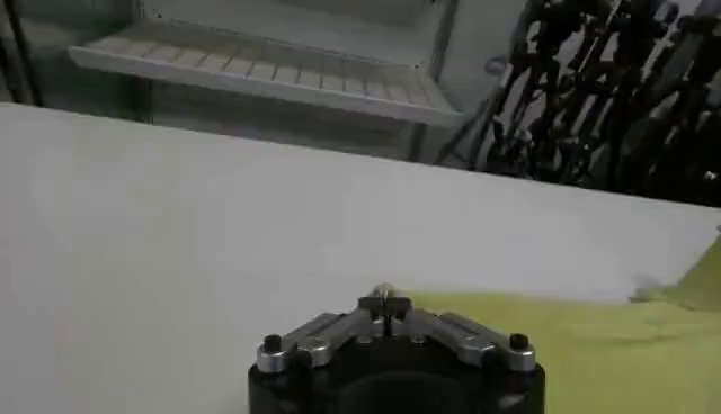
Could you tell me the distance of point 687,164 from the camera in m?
1.18

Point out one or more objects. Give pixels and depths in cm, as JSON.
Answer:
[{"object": "yellow-green cloth", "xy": [631, 349], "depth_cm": 30.7}]

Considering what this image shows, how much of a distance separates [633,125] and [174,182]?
1.57 metres

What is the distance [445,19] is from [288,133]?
624 millimetres

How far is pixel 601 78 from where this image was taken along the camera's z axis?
3.498 ft

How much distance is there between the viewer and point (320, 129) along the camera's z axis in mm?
1294

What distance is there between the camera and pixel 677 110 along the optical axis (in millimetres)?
1167

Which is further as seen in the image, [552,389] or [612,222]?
[612,222]

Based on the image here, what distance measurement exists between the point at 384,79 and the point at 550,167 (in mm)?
637

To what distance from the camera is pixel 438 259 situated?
1.174 ft

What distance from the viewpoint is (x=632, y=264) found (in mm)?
419

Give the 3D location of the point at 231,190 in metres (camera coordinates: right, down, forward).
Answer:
(-0.134, -0.022, 0.381)

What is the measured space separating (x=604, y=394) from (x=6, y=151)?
0.56 metres

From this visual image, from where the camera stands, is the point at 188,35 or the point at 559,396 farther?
the point at 188,35

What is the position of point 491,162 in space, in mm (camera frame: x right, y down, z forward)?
(407, -154, 1161)

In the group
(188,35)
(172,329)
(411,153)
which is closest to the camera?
(172,329)

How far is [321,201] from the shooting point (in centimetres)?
39.7

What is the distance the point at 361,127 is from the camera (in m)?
1.30
